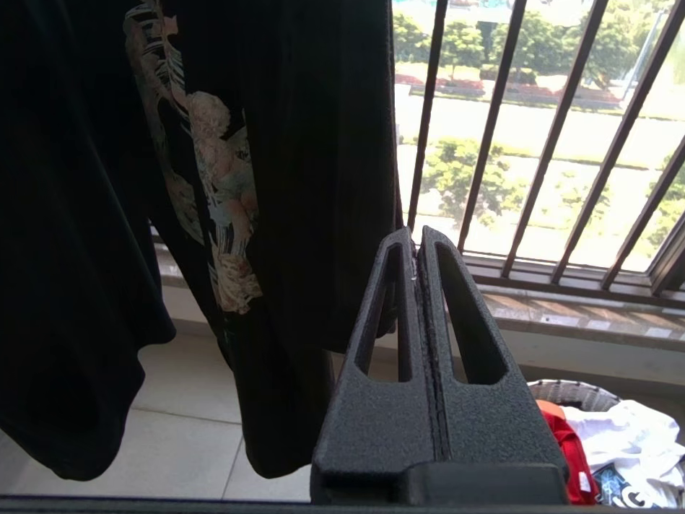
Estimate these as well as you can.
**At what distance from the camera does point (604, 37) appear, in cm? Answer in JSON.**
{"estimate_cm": 77.4}

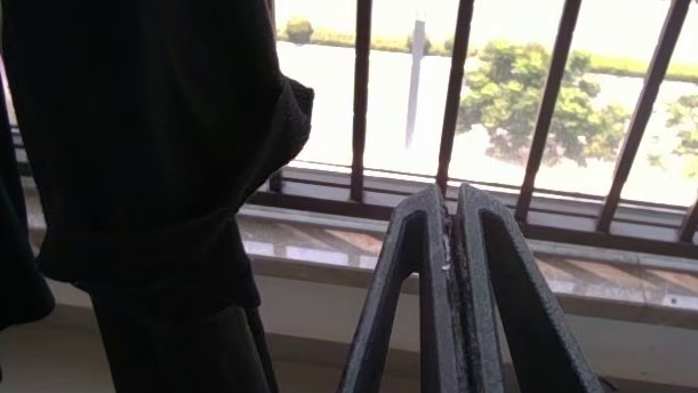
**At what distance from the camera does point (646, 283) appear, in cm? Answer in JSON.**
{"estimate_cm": 110.2}

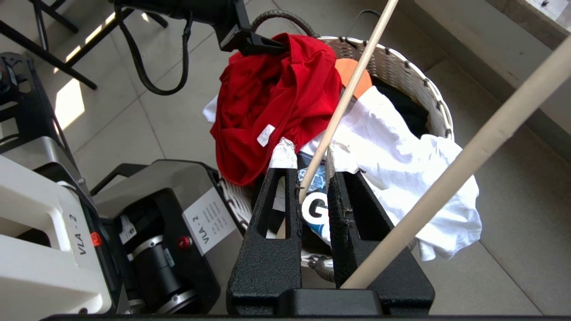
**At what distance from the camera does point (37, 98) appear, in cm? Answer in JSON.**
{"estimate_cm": 57.2}

